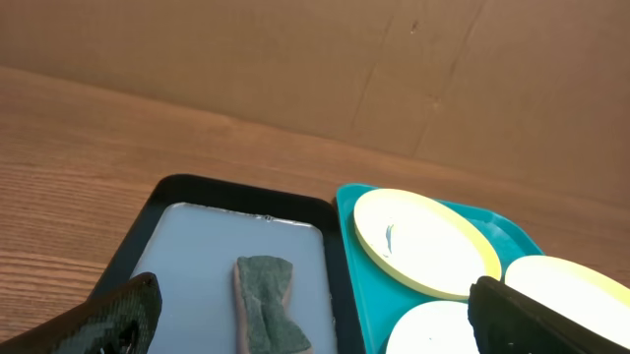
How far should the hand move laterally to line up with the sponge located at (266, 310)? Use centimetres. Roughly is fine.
4 centimetres left
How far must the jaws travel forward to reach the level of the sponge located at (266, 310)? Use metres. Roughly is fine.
0.10 metres
